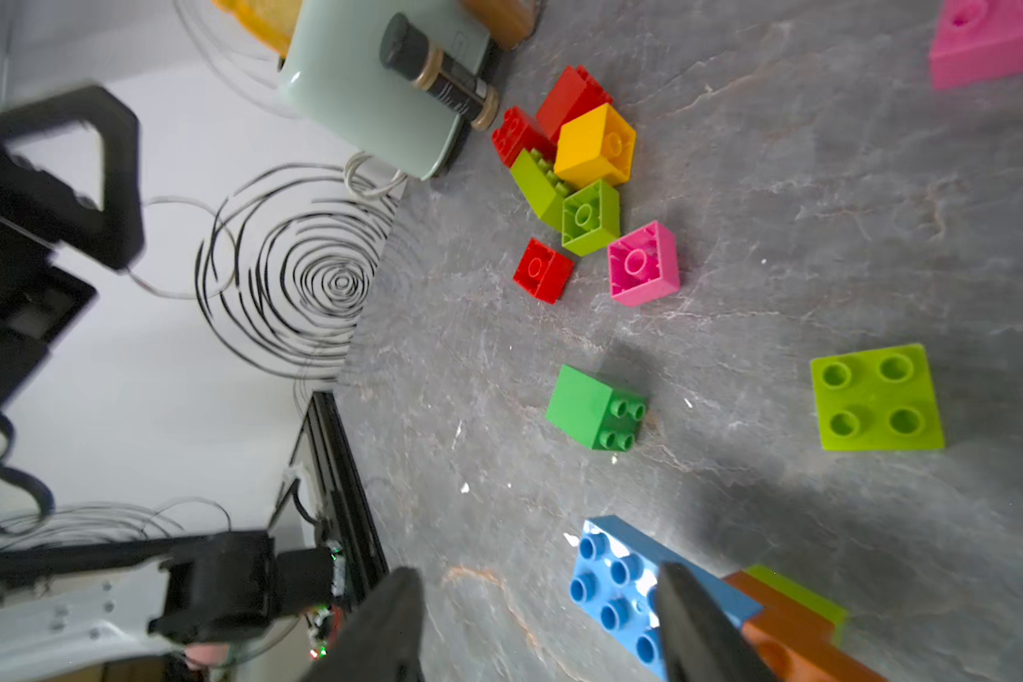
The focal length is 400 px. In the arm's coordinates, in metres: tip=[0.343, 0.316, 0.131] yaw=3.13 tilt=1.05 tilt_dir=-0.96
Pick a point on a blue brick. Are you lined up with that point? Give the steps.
Blue brick: at (614, 587)
Going straight down, the gripper lands at: (734, 546)
Gap right in the picture ≈ -0.025 m
Gap up in the picture ≈ -0.011 m
Picture right, in the arm's axes = (cos(yaw), sin(yaw)) = (cos(3.13), sin(3.13)) = (-1.000, 0.012)
Picture up, in the arm's axes = (-sin(yaw), cos(yaw)) = (-0.012, -1.000)
Move = gap right × picture right + gap up × picture up = -0.025 × (-1.000, 0.012) + (-0.011) × (-0.012, -1.000) = (0.025, 0.011) m
New position = tip + move = (0.343, 0.316) + (0.025, 0.011) = (0.368, 0.327) m
Length of the move = √(0.025² + 0.011²) = 0.027 m
Lined up (within 0.02 m)? 0.027 ≥ 0.02, so no
